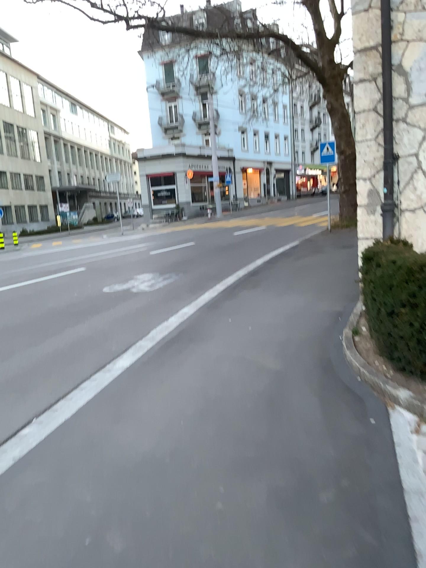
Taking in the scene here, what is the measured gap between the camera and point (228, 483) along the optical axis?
2.56 meters

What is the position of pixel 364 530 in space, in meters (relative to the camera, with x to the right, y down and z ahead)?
(0.67, 1.12, 2.09)

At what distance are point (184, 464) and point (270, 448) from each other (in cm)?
53

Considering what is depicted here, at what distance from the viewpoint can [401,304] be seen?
3297 mm

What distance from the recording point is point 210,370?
4.32m

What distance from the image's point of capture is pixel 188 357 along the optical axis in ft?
15.7

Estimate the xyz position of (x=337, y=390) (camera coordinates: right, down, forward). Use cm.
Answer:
(94, 85, 355)

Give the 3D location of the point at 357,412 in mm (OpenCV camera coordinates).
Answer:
(978, 909, 3166)

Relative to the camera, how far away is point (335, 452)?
272 centimetres

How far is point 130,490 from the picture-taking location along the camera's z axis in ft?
8.58

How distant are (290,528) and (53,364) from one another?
11.4ft

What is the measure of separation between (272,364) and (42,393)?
2.16 meters

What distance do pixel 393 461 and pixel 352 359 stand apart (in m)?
1.39

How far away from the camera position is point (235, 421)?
10.7ft

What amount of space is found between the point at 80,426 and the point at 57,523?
3.77 feet

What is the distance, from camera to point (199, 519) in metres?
2.30

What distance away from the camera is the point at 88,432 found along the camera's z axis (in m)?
3.40
